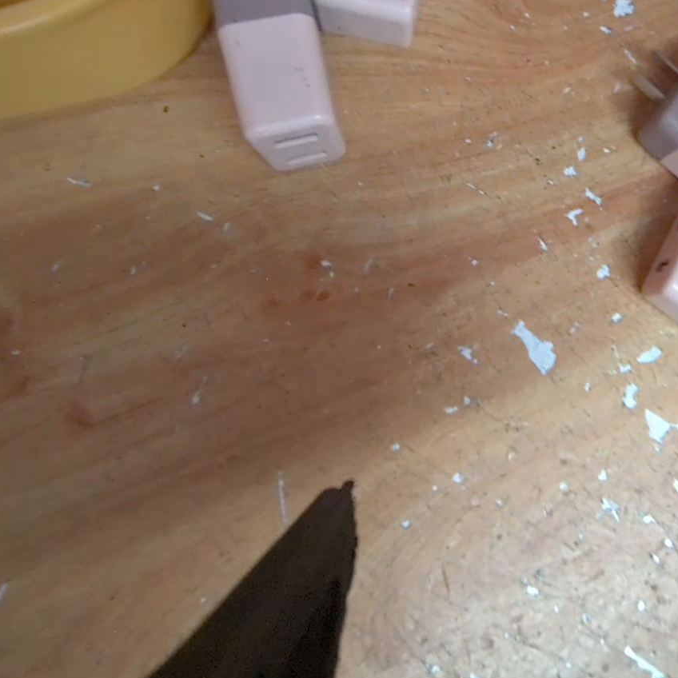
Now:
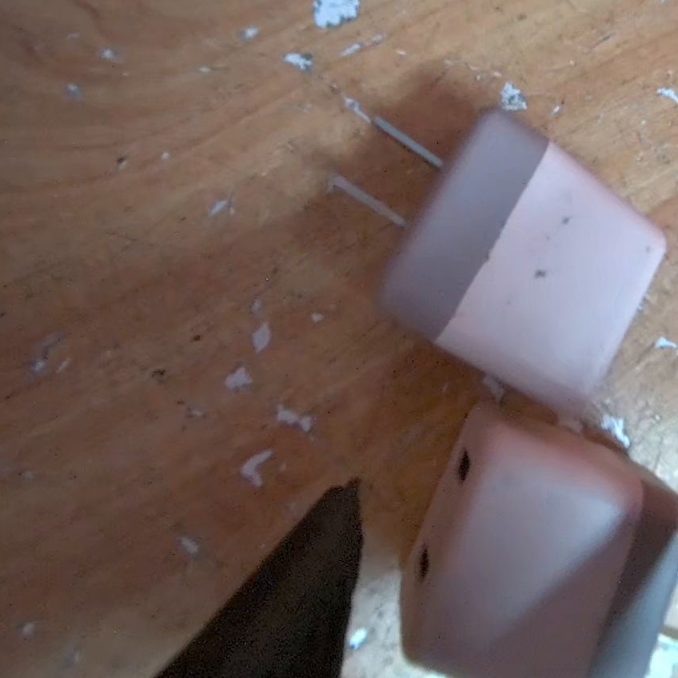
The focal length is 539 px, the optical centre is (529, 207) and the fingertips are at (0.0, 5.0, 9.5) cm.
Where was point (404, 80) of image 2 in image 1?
[654, 45]
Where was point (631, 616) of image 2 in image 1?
out of view
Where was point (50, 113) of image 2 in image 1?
[503, 36]
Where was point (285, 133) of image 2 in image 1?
[598, 61]
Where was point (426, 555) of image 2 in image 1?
[665, 261]
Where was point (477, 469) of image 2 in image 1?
out of view
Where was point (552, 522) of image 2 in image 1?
out of view
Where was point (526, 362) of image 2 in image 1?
out of view
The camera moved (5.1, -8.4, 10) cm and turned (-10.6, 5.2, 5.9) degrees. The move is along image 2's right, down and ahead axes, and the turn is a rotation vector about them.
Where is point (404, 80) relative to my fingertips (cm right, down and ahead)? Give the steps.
Same point in image 1: (654, 45)
Lens distortion: small
Without the rotation = (654, 45) rotated by (10.6, -5.2, -5.9) degrees = (587, -78)
Disparity in x = 587 - 404 = 183 px
Pixels from centre = 587 - 529 = 58 px
Depth = (focal length * move right - pixels from centre * move ahead) / disparity = (539 * 5.1 - 58 * 10) / 183 = (2748.9 - 580) / 183 = 2168.9 / 183 = 11.9 cm
Right of the camera ~ -2.8 cm
Down from the camera ~ -2.6 cm
From the fingertips = (right, down, depth) - fingertips = (-2.8, -2.6, 11.9) - (0.0, 5.0, 9.5) = (-2.8, -7.6, 2.4) cm
Between the fingers? no
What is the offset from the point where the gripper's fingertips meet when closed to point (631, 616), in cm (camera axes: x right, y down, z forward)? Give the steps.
Same point in image 1: out of view, so can't triangulate
Estimated depth ~ 9.8 cm
Right of the camera ~ 1.9 cm
Down from the camera ~ 7.0 cm
From the fingertips = (right, down, depth) - fingertips = (1.9, 7.0, 9.8) - (0.0, 5.0, 9.5) = (1.9, 2.0, 0.3) cm
Between the fingers? no
